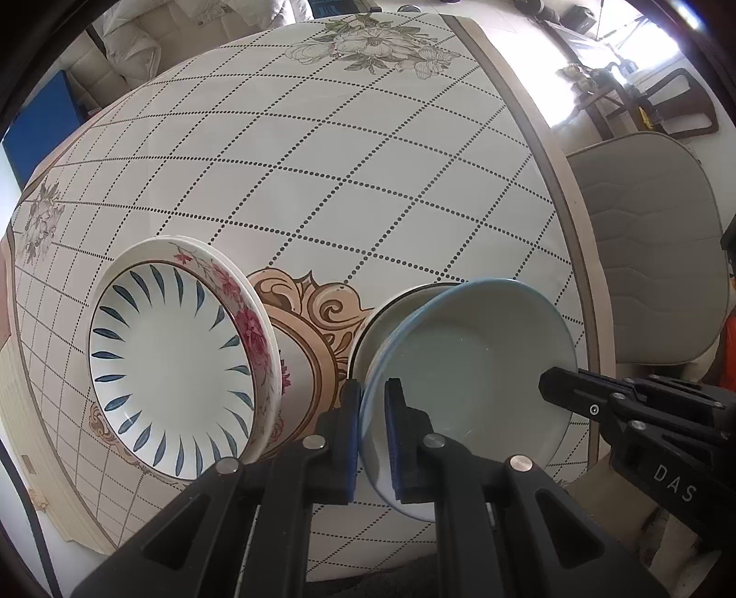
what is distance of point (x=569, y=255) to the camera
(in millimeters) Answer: about 244 mm
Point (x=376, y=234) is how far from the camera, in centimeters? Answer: about 22.4 cm
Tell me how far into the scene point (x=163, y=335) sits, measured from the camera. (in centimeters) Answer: about 18.9 cm
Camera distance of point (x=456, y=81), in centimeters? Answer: about 22.4 cm
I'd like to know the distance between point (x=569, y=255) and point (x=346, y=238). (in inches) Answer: about 9.3 in
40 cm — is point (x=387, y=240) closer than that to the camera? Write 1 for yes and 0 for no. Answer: 1
